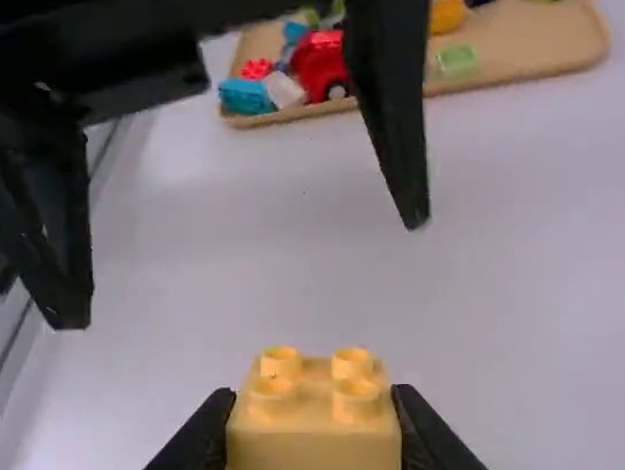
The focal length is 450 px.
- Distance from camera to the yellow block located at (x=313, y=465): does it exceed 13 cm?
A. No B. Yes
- A
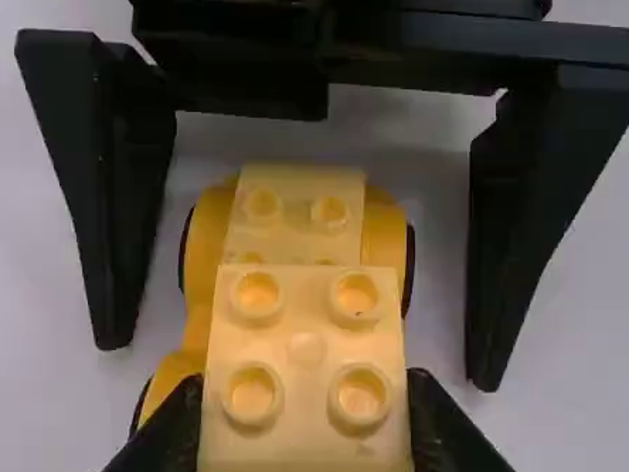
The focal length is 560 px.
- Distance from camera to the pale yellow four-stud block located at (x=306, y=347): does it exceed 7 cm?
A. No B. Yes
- B
